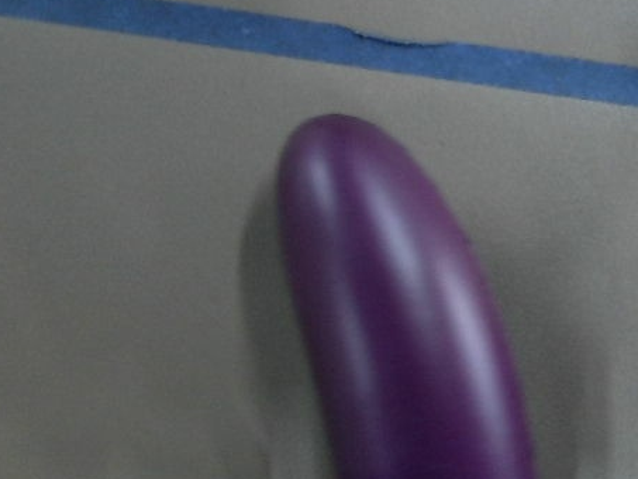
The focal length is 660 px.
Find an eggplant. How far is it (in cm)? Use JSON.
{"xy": [423, 405], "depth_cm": 13.6}
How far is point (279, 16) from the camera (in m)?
0.163
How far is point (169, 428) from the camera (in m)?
0.159
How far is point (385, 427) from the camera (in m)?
0.138
